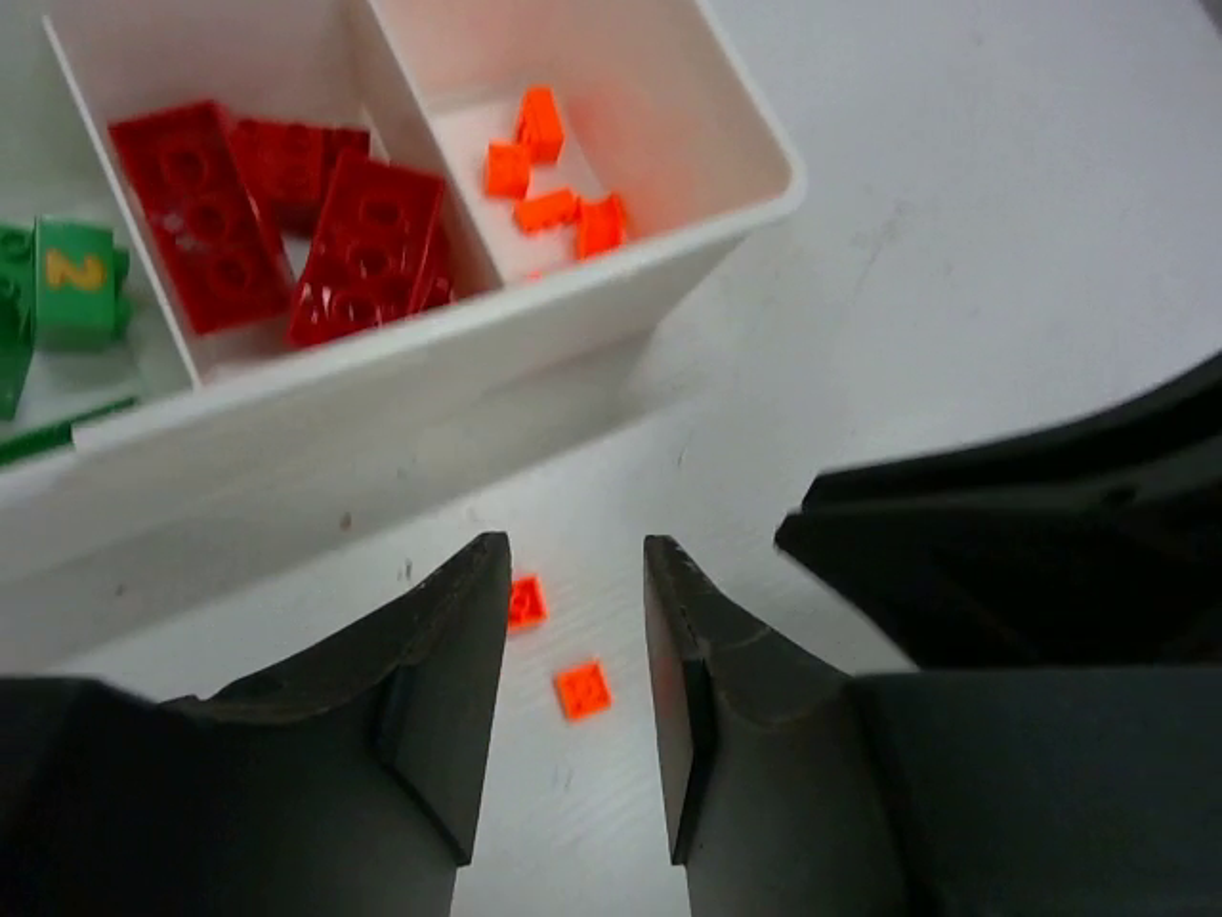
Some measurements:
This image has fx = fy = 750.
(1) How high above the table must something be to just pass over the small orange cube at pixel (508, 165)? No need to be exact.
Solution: 2 cm
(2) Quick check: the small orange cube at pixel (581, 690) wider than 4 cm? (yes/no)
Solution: no
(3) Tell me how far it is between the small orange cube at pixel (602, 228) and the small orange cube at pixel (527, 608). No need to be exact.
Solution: 15 cm
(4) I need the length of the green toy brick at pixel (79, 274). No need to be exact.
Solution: 4 cm
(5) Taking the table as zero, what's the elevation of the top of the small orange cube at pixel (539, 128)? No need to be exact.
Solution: 2 cm
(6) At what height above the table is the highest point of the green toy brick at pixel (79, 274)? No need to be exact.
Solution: 4 cm
